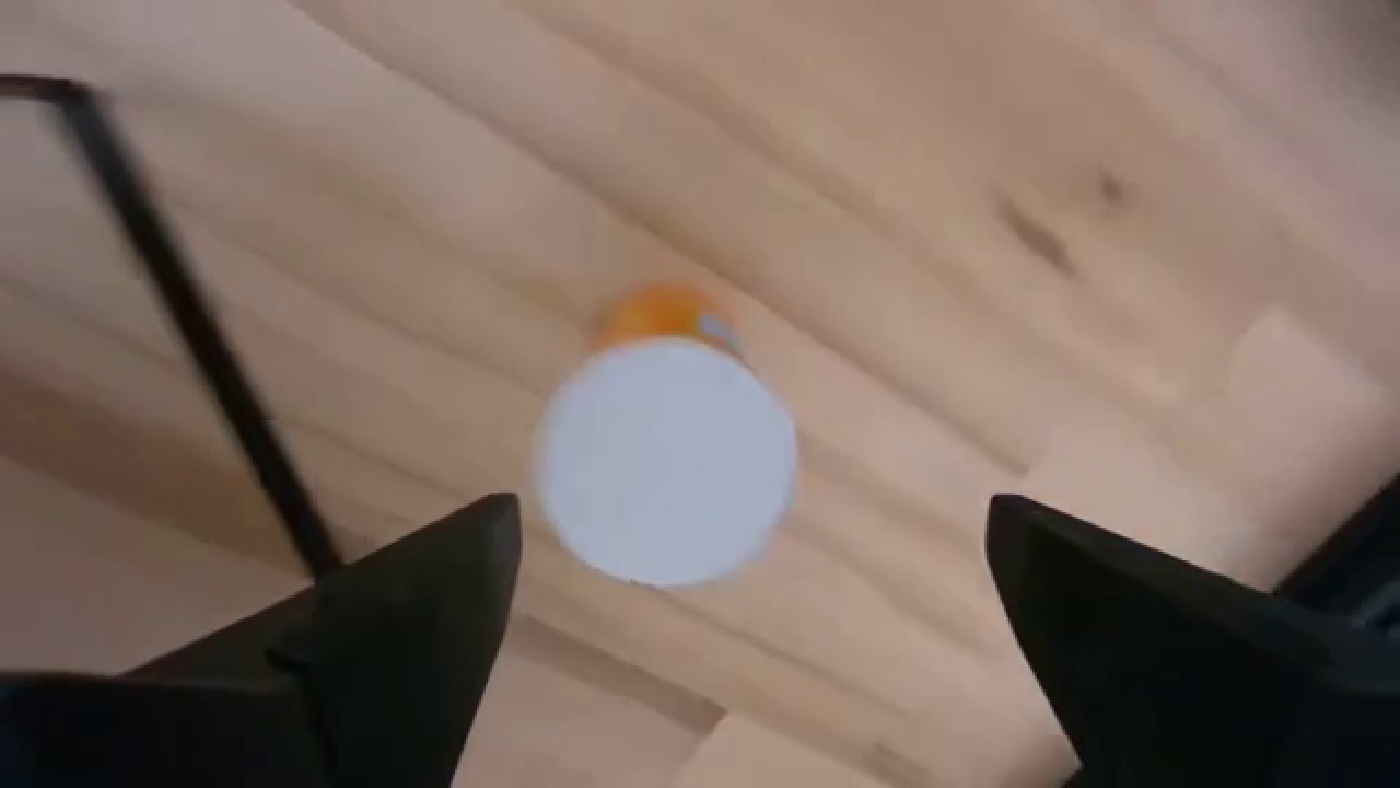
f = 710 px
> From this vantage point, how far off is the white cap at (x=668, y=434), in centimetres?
11.9 centimetres
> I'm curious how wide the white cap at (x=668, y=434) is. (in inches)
1.8 inches
